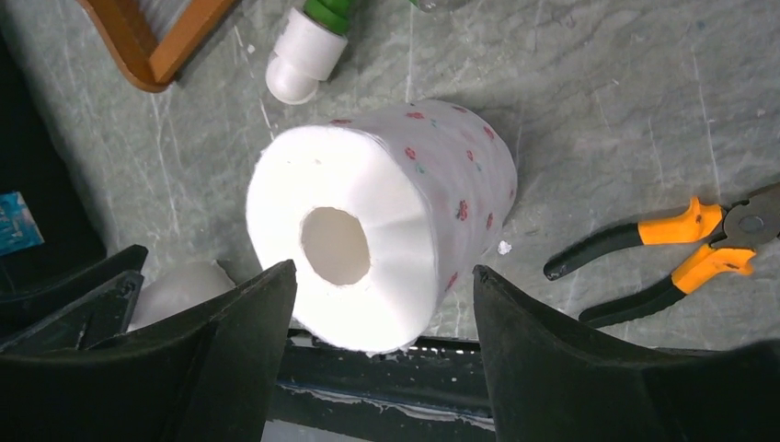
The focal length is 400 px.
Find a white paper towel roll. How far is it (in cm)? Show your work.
Location: (380, 198)
Edges: (283, 133), (458, 276)
Size in the image = √((458 - 283)² + (276 - 133)²) = 226 px
Real size ≈ 9.9 cm
Depth = focal length × real size / size in the image = 400 × 9.9 / 226 = 17.5 cm
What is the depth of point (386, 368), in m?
0.361
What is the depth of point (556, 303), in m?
0.263
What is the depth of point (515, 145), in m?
0.241
